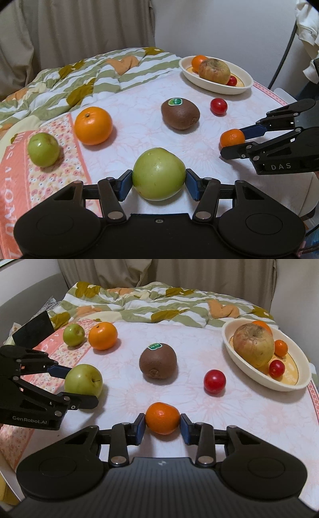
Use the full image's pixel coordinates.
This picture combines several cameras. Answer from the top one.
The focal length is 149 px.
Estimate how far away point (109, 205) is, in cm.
7.1
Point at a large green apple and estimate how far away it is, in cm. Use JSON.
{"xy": [159, 172], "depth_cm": 12.6}
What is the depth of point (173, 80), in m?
0.340
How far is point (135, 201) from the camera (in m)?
0.159
